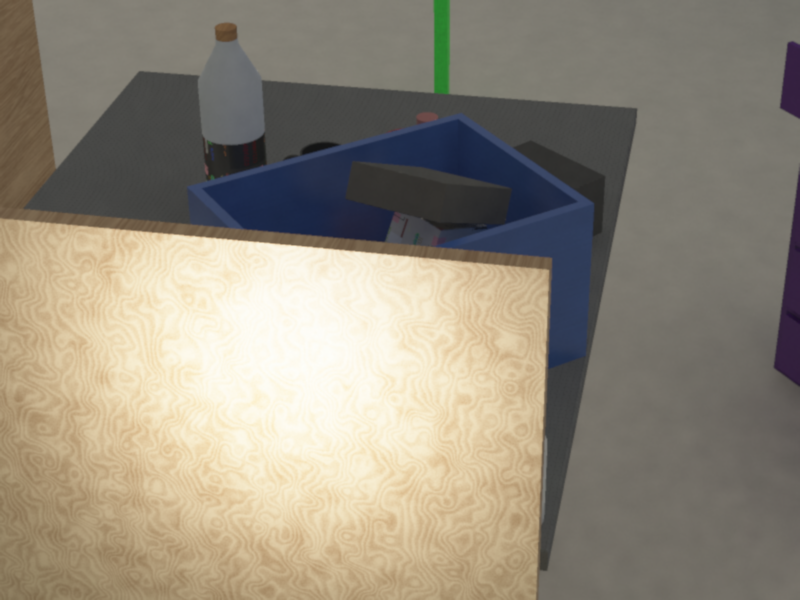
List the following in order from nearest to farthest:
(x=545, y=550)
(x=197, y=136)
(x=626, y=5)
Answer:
(x=545, y=550) < (x=197, y=136) < (x=626, y=5)

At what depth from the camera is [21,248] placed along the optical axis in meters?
1.453

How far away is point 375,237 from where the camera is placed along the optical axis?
2.190 metres

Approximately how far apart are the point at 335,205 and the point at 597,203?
0.408 meters

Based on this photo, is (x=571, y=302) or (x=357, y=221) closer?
(x=571, y=302)

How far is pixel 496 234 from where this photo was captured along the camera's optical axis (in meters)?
1.905

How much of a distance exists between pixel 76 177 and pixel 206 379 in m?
1.113

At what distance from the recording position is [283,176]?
6.782ft

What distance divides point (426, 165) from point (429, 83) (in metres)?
2.285

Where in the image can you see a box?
(428,194)

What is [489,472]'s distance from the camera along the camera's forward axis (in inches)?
58.08

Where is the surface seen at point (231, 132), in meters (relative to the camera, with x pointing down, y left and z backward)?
(-0.231, 0.232, -2.250)

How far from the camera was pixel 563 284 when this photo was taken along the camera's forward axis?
6.562 feet

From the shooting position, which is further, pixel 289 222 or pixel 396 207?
pixel 289 222

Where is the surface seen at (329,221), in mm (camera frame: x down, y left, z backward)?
(-103, 92, -2138)

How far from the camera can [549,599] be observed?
2.679 m

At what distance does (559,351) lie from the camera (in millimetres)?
2051

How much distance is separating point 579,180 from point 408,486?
35.06 inches
